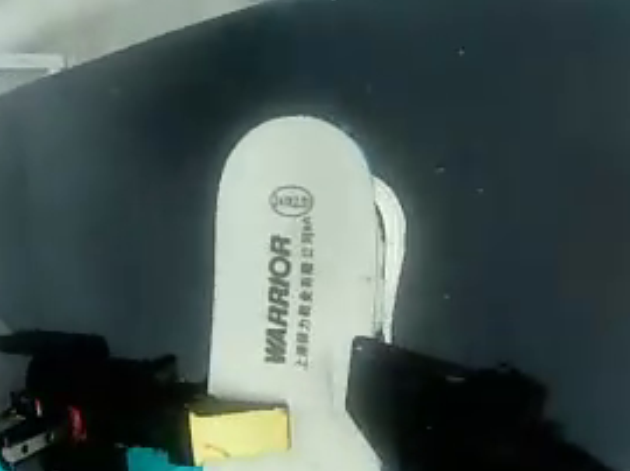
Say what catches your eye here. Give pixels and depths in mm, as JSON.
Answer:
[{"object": "insole", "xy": [299, 381], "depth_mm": 190}]

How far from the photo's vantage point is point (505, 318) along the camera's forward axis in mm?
331

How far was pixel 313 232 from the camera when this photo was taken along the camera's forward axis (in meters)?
0.183

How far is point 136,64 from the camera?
0.397 meters

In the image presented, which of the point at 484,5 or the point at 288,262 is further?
the point at 484,5

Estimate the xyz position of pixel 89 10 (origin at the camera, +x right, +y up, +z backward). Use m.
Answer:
(-0.635, 0.660, -1.219)

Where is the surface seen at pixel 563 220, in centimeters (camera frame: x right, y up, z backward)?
(16.9, 0.4, -30.1)

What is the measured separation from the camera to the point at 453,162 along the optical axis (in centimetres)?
32.0

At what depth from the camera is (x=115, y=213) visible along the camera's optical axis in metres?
0.449

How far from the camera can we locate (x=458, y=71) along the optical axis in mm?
303

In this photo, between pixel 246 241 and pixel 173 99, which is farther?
pixel 173 99

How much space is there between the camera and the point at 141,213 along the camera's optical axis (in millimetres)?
436

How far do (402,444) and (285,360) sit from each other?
0.352 ft

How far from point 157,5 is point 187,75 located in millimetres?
919

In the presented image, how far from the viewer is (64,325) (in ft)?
1.733

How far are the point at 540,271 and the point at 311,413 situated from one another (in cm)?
20.4

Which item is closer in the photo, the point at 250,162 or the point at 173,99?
the point at 250,162

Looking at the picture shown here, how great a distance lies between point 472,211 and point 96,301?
0.388 m
